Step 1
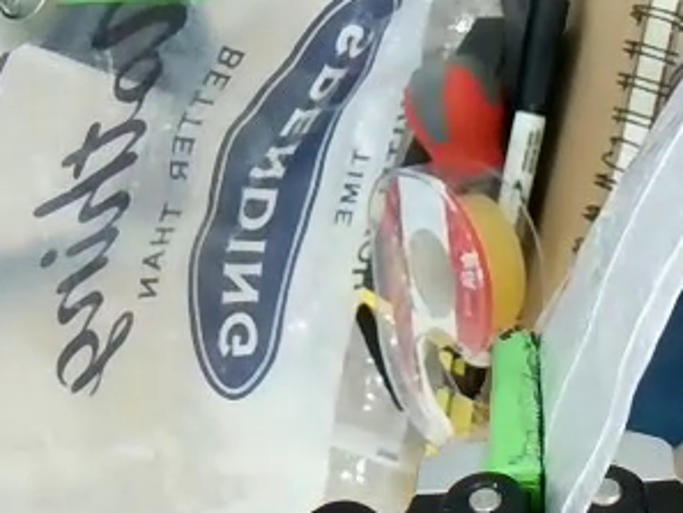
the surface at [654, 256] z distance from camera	9.9 cm
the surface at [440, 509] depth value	10.1 cm
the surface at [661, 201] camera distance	10.0 cm
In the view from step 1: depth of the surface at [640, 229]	10.3 cm
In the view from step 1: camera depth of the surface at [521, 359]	12.4 cm
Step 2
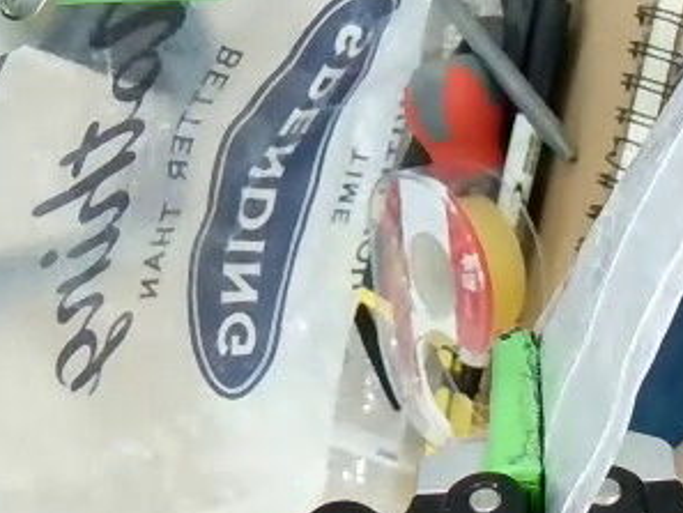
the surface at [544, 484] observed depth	10.6 cm
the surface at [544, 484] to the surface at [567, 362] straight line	1.7 cm
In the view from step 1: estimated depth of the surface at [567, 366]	11.1 cm
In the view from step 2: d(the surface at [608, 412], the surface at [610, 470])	0.7 cm
